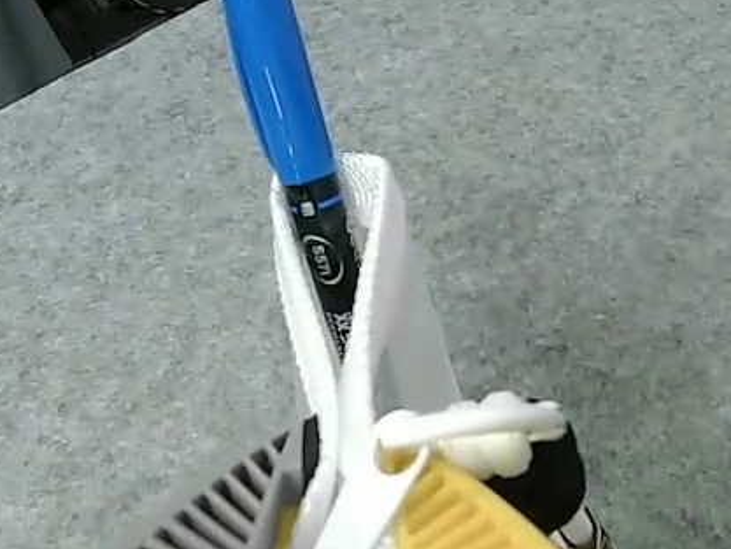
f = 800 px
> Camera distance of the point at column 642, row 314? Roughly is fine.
35 centimetres
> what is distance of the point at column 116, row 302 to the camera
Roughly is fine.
39 centimetres
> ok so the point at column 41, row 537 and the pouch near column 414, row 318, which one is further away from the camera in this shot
the point at column 41, row 537
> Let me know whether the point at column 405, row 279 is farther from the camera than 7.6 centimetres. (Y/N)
Y
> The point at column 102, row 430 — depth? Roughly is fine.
36 centimetres
